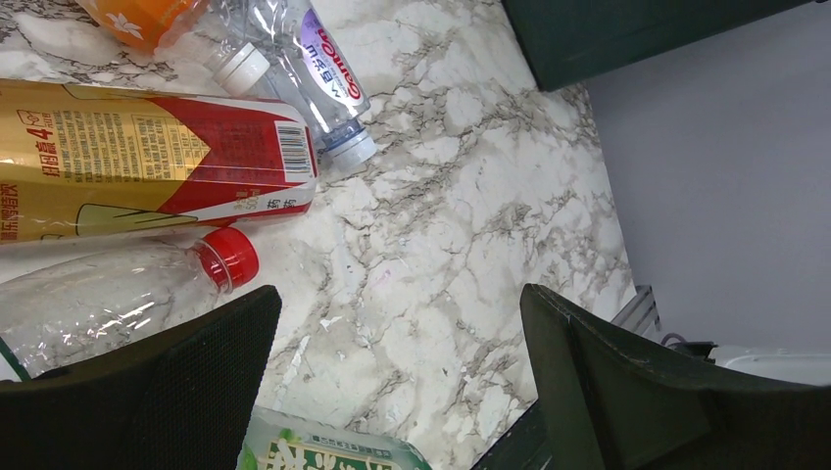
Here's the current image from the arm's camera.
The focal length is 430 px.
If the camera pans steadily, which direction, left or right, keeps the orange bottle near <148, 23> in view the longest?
Left
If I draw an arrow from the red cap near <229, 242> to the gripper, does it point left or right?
Right
